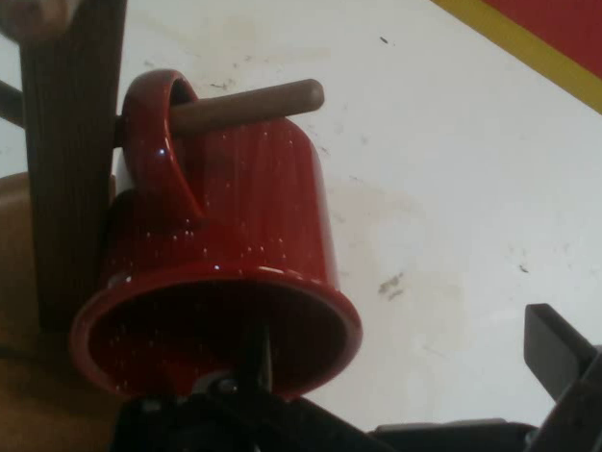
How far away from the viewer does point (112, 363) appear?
22.1 centimetres

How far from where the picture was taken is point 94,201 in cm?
18.6

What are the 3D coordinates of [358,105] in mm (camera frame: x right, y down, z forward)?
(44, -93, 445)

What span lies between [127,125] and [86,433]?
15.0 cm

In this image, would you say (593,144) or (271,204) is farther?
(593,144)

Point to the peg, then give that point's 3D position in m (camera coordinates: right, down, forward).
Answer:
[246, 105], at (-0.016, -0.035, 0.168)

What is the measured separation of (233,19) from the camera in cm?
45.1

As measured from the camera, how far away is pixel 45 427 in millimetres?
249

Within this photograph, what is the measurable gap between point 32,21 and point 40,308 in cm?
19.7

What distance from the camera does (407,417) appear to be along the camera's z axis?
319mm

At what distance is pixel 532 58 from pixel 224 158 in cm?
75.1

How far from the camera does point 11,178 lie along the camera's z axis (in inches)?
11.33

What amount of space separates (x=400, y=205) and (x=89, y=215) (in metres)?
0.253

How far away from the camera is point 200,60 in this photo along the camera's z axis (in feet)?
1.364

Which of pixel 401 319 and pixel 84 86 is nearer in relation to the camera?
pixel 84 86

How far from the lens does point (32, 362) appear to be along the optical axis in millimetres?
257

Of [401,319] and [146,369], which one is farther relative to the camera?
[401,319]

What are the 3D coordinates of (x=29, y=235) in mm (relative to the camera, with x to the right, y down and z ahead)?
(-131, 4, 283)
